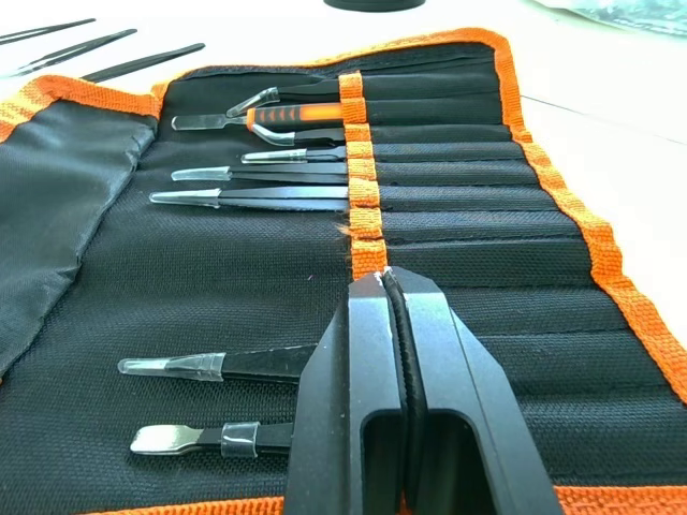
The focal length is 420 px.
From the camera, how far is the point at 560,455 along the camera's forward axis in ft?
0.290

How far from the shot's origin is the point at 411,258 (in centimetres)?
12.6

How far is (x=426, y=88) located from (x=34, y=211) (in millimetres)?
163

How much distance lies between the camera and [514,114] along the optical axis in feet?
0.614

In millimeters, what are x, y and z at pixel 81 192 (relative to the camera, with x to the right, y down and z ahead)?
(-92, -22, 148)

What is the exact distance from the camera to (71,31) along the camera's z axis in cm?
31.5

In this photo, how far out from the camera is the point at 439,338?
0.070 meters

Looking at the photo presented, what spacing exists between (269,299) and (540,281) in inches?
3.16

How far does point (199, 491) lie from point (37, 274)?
82 millimetres

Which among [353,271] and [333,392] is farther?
[353,271]

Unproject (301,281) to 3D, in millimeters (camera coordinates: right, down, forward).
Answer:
(-12, 8, 128)

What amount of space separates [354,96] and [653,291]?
13.8 centimetres

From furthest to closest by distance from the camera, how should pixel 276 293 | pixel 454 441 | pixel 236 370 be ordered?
pixel 276 293
pixel 236 370
pixel 454 441

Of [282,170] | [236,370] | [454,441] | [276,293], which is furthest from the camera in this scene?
[282,170]

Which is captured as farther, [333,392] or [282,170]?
[282,170]

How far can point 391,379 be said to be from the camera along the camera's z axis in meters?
0.062

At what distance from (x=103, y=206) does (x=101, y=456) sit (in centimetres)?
8.8

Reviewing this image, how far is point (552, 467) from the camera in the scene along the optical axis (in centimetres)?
8.7

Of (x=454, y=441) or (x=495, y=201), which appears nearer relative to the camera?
(x=454, y=441)

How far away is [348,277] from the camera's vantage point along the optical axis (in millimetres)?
125

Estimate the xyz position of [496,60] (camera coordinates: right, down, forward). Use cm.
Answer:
(7.3, -9.2, 19.7)

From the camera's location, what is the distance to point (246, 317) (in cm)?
11.7
